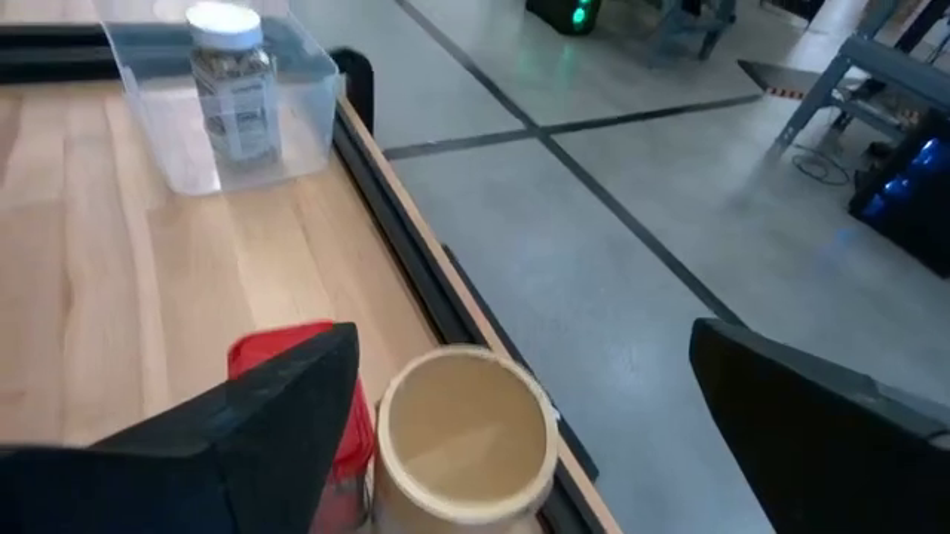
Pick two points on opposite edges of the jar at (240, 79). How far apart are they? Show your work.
Actual size ≈ 5.0 cm
Opposite edges: (196, 85), (274, 76)
Apparent size = √((274 - 196)² + (85 - 76)²) = 79 px
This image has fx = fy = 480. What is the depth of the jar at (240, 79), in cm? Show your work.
Depth = focal length · actual size / apparent size = 480 · 5.0 / 79 = 30.4 cm
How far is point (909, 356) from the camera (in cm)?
162.0
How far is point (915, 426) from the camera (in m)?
0.061
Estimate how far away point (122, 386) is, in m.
0.249
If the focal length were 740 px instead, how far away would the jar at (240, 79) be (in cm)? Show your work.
Depth = focal length · actual size / apparent size = 740 · 5.0 / 79 = 46.8 cm
